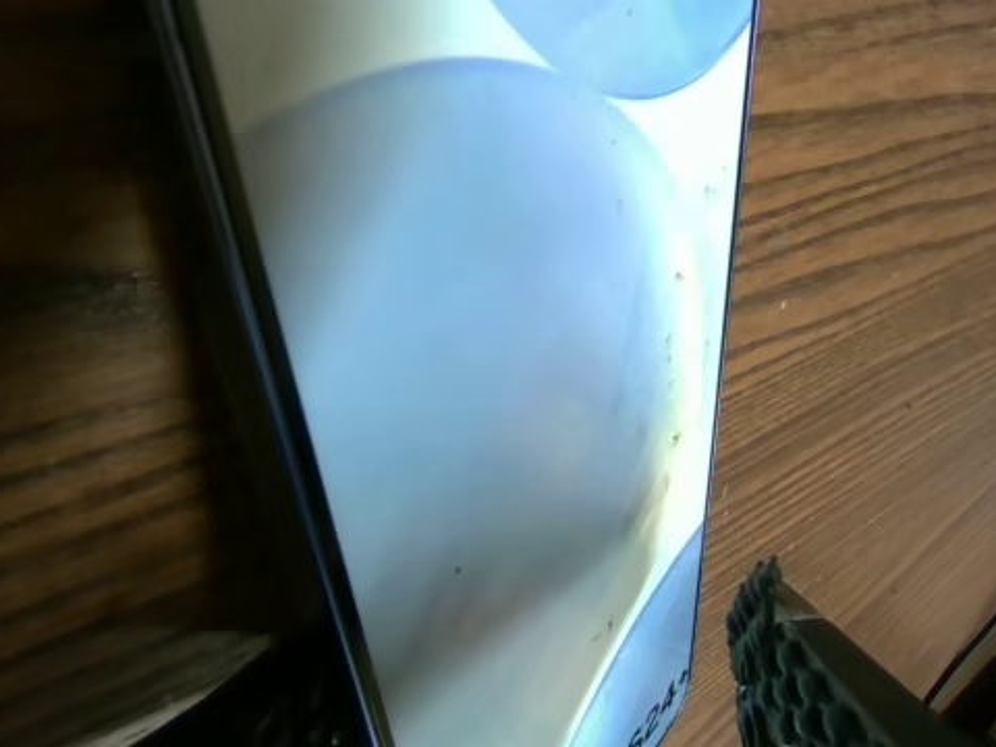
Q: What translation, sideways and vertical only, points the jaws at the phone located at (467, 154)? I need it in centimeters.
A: left 0.6 / up 6.2
